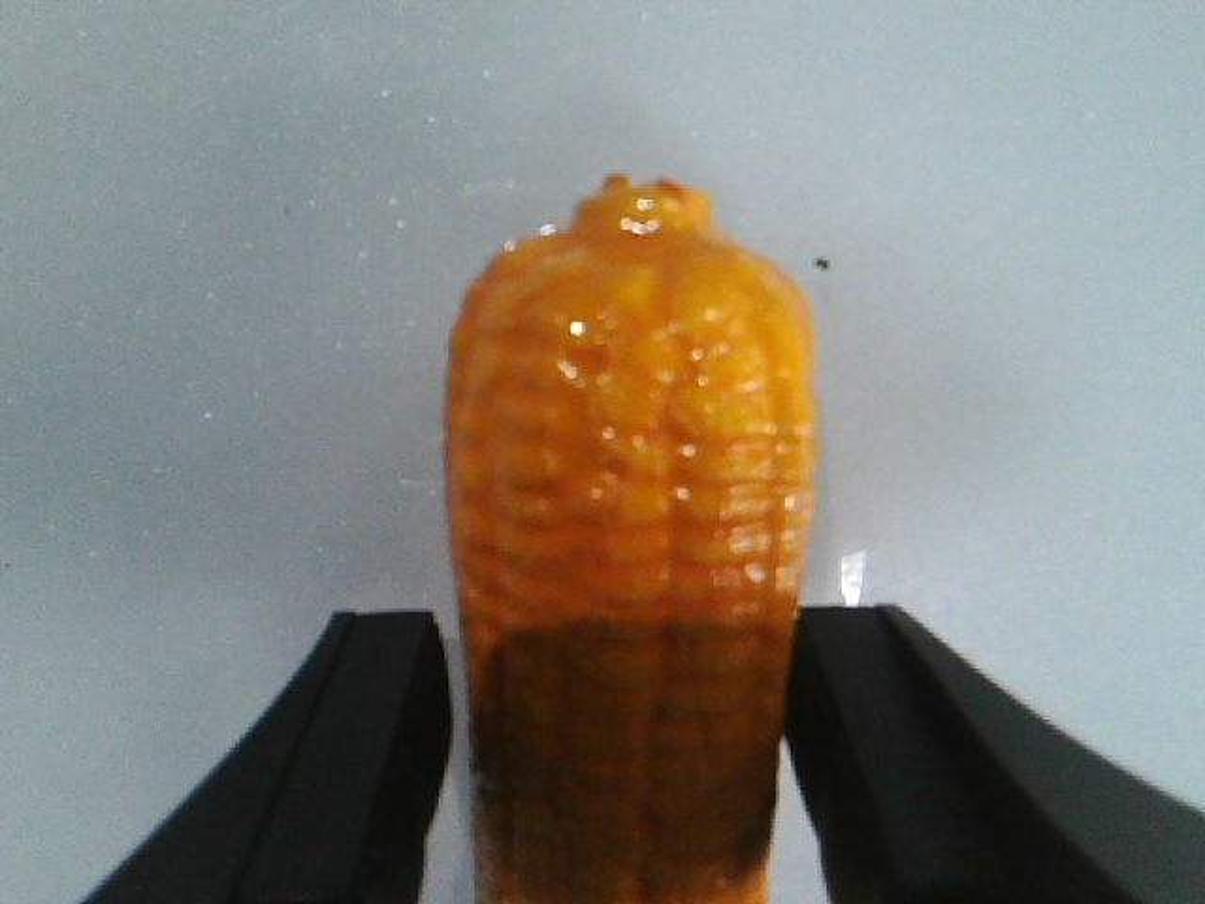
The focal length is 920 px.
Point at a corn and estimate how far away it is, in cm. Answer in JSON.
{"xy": [633, 492], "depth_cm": 9.0}
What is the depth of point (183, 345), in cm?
13.0
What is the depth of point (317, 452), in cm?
13.3
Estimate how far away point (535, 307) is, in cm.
9.2
